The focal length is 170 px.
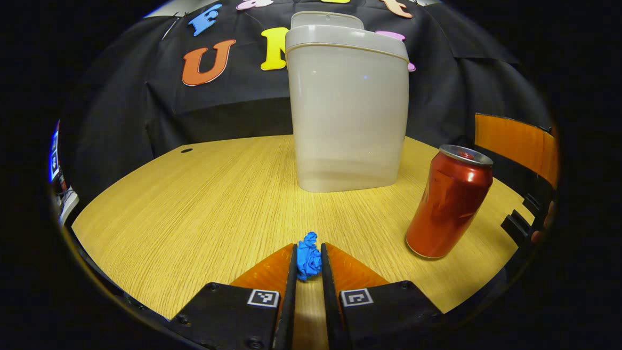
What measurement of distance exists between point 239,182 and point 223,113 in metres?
0.50

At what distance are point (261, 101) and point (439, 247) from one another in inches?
28.29

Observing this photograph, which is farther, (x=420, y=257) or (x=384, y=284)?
(x=420, y=257)

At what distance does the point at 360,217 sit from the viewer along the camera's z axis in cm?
20.6

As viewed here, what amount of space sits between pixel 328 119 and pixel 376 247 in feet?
0.60

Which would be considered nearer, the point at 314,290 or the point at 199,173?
the point at 314,290

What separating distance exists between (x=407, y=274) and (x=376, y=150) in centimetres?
19.2

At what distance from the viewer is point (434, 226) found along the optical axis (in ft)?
0.38

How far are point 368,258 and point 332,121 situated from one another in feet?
0.62

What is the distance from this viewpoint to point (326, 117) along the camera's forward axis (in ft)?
0.68

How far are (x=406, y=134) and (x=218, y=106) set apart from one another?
852 mm

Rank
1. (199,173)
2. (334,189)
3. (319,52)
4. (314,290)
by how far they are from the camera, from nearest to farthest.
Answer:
(314,290) → (319,52) → (334,189) → (199,173)

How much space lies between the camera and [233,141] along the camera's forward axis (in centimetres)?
63.8

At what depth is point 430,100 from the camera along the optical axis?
22.19 inches

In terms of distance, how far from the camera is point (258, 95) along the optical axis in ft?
1.98

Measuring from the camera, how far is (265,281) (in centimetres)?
8.3

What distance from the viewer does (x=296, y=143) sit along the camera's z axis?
241mm

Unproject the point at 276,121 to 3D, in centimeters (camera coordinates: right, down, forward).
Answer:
(-14.0, -24.5, 65.2)

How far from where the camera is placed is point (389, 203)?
231mm

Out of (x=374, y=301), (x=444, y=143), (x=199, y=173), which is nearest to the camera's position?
(x=374, y=301)

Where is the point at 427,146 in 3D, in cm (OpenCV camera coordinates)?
(43.9, -12.1, 52.5)

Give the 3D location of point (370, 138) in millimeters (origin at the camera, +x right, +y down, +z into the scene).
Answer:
(85, -58, 228)
